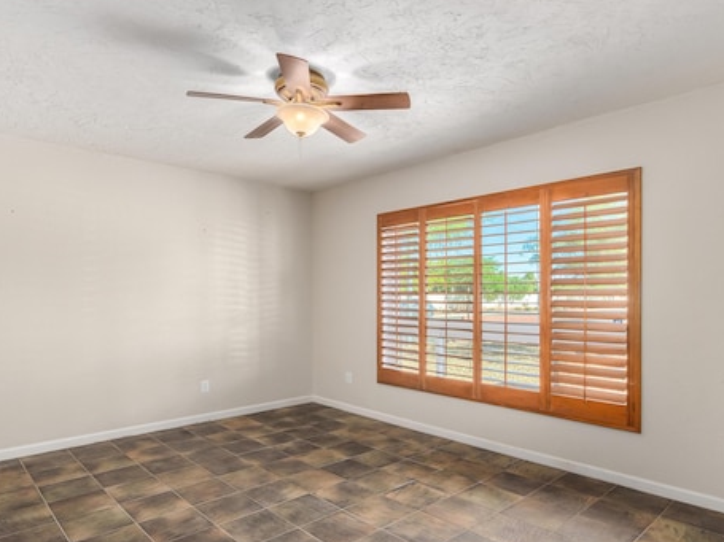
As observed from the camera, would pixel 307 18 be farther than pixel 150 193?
No

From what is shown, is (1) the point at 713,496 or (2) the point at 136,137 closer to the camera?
(1) the point at 713,496

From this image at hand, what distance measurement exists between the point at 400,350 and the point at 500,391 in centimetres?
116

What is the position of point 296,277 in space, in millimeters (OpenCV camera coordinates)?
(-781, 83, 5704)

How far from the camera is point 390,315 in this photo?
493 centimetres

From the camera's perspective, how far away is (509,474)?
3457 millimetres

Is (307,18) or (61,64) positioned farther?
(61,64)

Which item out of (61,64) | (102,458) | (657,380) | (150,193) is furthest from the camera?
(150,193)

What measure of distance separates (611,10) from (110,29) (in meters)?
2.30

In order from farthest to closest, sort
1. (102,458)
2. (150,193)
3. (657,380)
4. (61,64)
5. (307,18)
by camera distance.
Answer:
(150,193), (102,458), (657,380), (61,64), (307,18)

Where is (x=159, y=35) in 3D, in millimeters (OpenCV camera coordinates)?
(-989, -1146, 2371)

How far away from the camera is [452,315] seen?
4333 mm

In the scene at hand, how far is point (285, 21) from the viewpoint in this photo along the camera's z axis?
2260 millimetres

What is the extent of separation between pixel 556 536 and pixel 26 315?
409 centimetres

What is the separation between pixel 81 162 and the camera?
163 inches

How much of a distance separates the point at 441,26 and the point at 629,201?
1.85 m

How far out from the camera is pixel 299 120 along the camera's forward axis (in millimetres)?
2615

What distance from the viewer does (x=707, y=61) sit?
2683mm

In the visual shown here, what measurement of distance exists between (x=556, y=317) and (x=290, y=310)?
305 centimetres

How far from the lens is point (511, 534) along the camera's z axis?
258cm

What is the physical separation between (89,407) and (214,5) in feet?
11.5

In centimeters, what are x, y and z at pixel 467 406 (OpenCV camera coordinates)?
(92, 119, 420)

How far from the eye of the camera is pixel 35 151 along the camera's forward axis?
3891 millimetres
